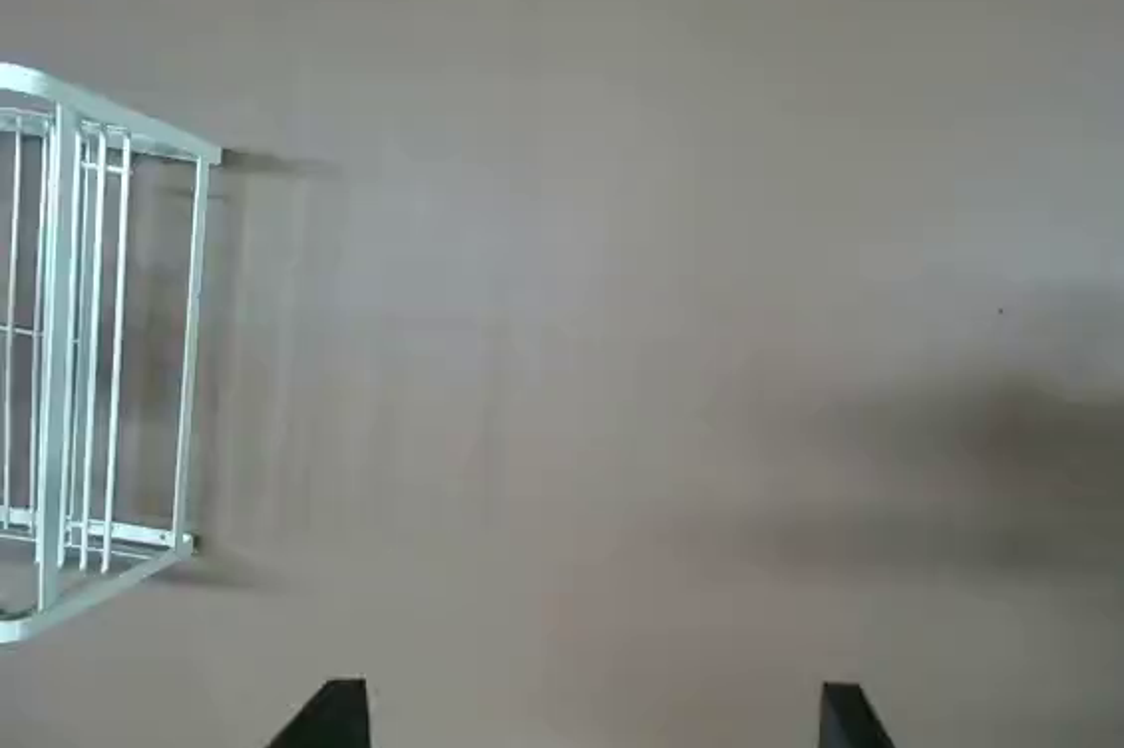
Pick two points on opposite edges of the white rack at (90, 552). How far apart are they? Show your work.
Real size ≈ 31.2 cm
Opposite edges: (110, 102), (110, 595)
Apparent size = 595 − 102 = 493 px
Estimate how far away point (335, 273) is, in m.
0.58
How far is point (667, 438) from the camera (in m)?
0.60
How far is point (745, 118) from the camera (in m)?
0.56
